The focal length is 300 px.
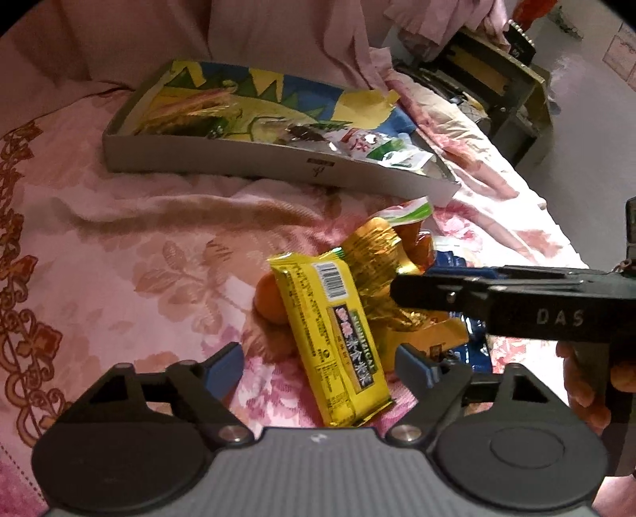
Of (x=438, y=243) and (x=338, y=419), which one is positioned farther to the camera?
(x=438, y=243)

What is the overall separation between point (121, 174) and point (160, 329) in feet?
0.464

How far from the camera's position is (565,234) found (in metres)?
1.350

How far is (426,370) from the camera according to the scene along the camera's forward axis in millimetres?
105

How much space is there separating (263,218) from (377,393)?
147 mm

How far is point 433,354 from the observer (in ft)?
0.593

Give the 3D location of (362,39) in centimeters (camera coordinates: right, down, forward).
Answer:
(8.1, -45.9, 43.2)

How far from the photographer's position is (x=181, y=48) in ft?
1.055

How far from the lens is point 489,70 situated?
62.0 centimetres

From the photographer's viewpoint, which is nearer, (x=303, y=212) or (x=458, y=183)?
(x=303, y=212)

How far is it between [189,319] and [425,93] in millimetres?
585

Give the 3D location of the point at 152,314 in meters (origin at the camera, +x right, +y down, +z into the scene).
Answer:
(-0.096, 0.022, 0.149)

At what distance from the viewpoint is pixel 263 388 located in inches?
6.03

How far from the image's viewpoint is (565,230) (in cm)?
134.8

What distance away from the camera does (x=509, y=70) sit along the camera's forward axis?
565 millimetres

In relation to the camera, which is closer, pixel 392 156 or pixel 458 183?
pixel 392 156

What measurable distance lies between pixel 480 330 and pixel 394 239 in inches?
3.71

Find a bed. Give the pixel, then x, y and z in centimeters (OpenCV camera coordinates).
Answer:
(130,255), at (-12.1, -1.4, 16.1)
